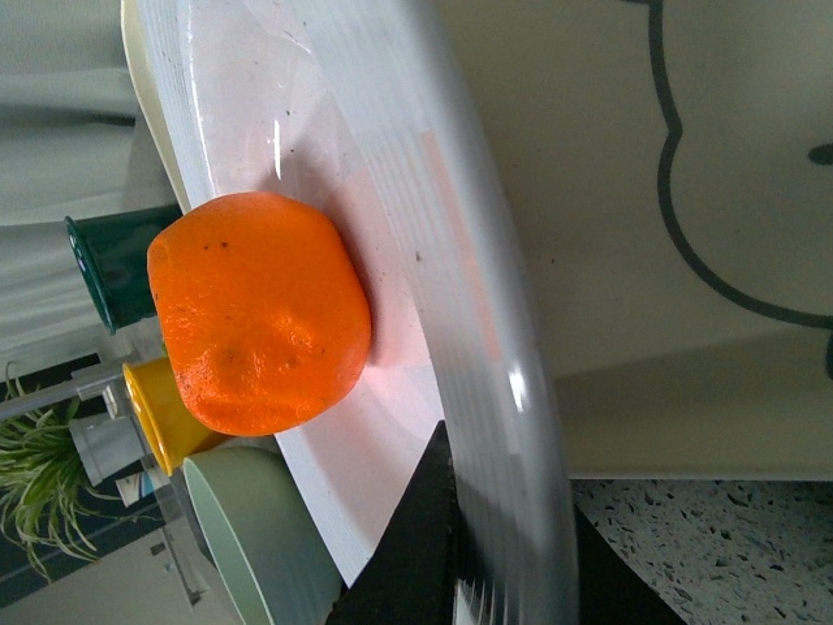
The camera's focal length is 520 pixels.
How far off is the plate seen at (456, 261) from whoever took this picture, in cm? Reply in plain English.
Relative to the camera, the plate seen at (456, 261) sits at a depth of 5.8 cm.
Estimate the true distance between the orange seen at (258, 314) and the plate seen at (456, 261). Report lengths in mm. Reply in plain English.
From the orange seen at (258, 314) to the plate seen at (456, 261) it is 88 mm.
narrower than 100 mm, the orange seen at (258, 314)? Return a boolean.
True
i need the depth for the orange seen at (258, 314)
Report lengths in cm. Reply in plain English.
The range from the camera to the orange seen at (258, 314) is 13.3 cm.
